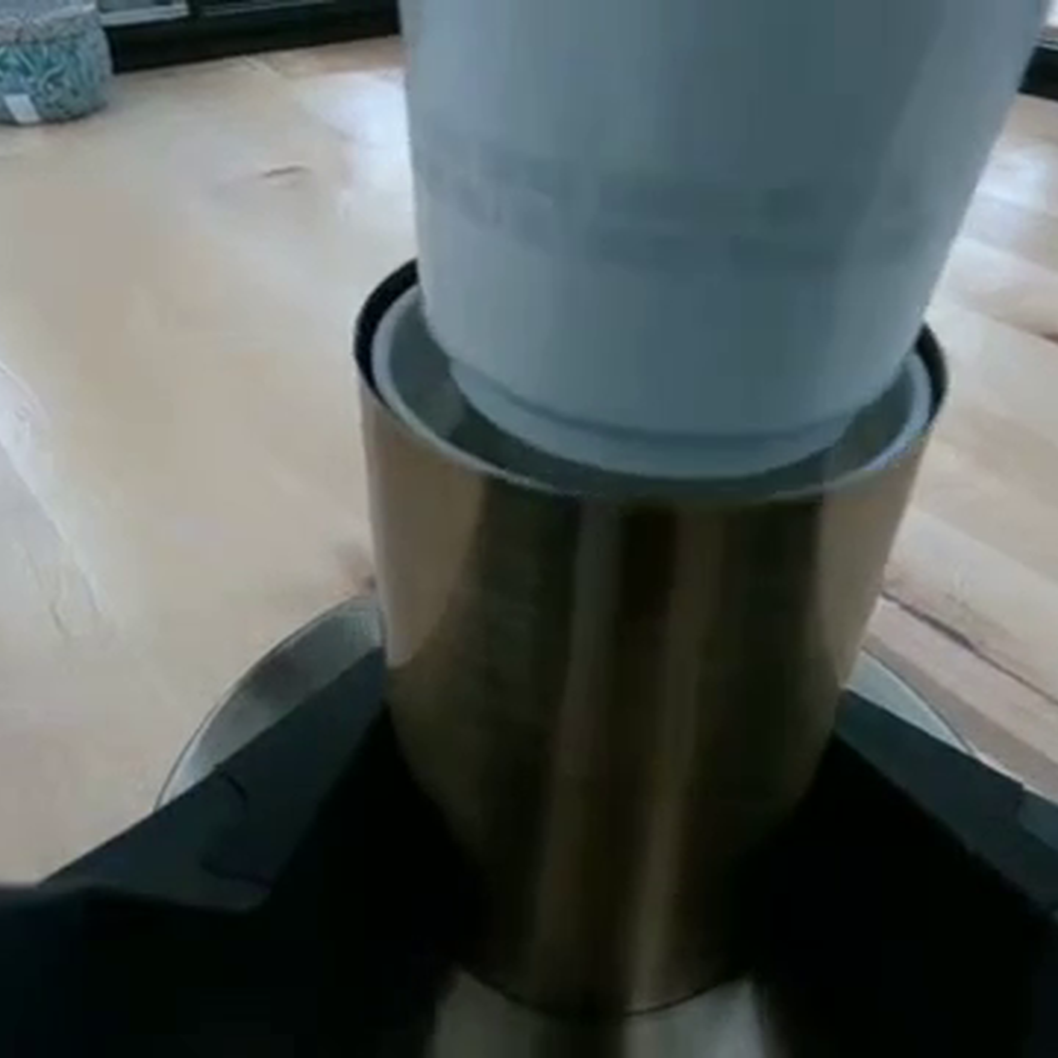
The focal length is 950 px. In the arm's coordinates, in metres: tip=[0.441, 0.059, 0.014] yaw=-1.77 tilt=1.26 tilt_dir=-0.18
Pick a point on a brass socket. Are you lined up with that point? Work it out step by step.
Brass socket: at (642, 677)
Spot straight below the gripper: (601, 832)
Offset right in the image ≈ 0.001 m
Offset up in the image ≈ -0.029 m, after correcting for the viewing angle (in raw pixels, the point is above the landing spot)
Image right, in the arm's axes = (cos(yaw), sin(yaw)) = (cos(-1.77), sin(-1.77)) = (-0.198, -0.980)
Image up, in the arm's axes = (-sin(yaw), cos(yaw)) = (0.980, -0.198)
Move = offset right * image right + offset up * image up = 0.001 * (-0.198, -0.980) + (-0.029) * (0.980, -0.198) = (-0.029, 0.005) m
Target = tip + move = (0.441, 0.059) + (-0.029, 0.005) = (0.412, 0.064) m
Length of the move = sqrt((-0.029)^2 + 0.005^2) = 0.029 m
Lined up (within 0.02 m)? 0.029 >= 0.02, so no
